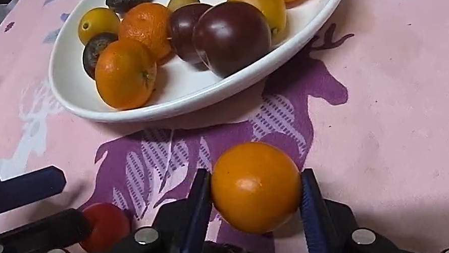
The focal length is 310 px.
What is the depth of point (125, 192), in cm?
16.8
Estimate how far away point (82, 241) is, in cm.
12.5
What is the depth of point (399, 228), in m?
0.12
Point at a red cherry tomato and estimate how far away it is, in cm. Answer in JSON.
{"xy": [105, 226], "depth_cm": 13.3}
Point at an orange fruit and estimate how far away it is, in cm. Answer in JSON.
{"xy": [255, 187], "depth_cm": 10.2}
